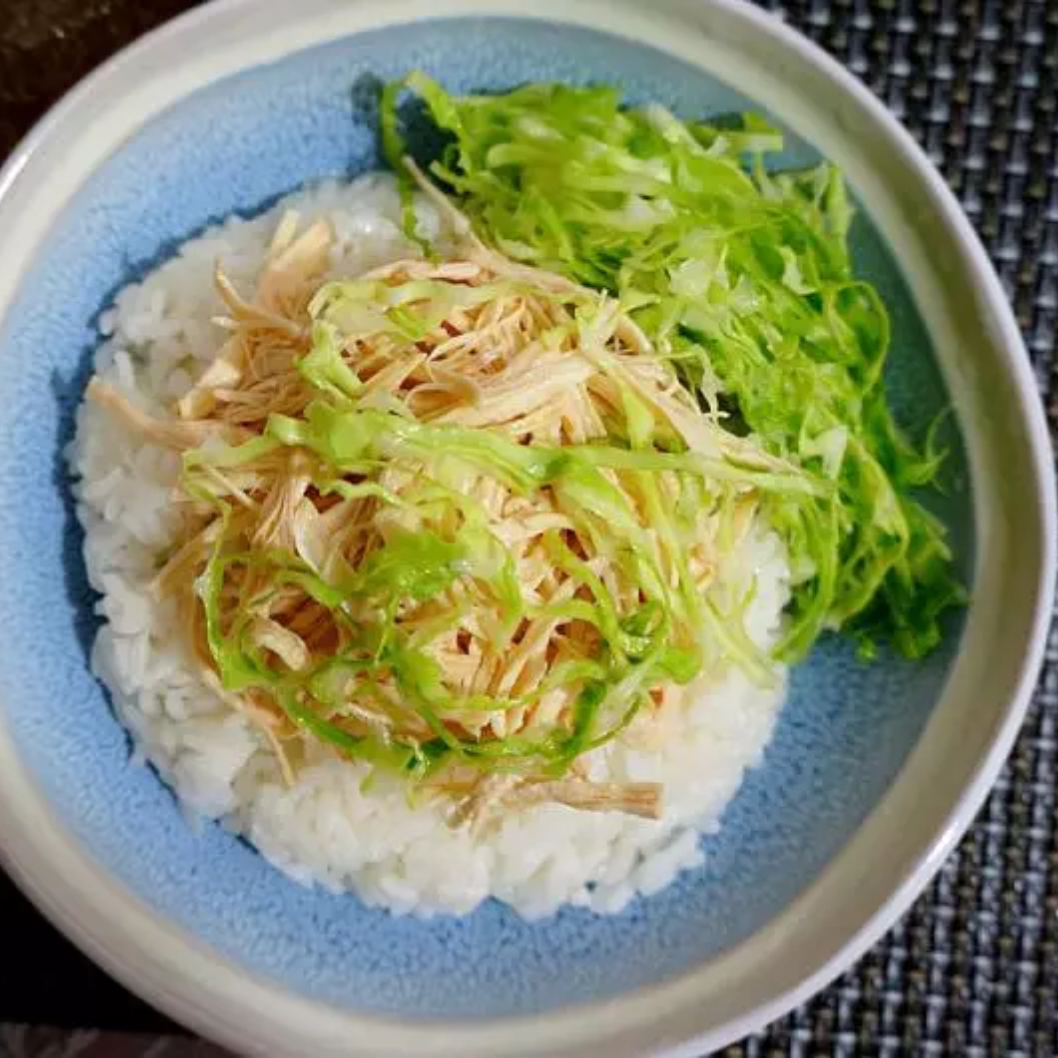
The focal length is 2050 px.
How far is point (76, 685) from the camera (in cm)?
37.6
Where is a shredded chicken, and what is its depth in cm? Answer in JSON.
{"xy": [338, 529], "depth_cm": 34.6}
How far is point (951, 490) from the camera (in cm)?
38.1
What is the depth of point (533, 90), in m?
0.379
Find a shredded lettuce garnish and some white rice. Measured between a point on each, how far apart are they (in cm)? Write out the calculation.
Shredded lettuce garnish: at (721, 318), depth ≈ 36.2 cm
White rice: at (328, 787), depth ≈ 36.7 cm
Difference in the image plane ≈ 10.8 cm
Depth difference = 36.7 - 36.2 = 0.5 cm
Total distance = √(difference in the image plane² + depth difference²) = √(10.8² + 0.5²) = 10.8 cm
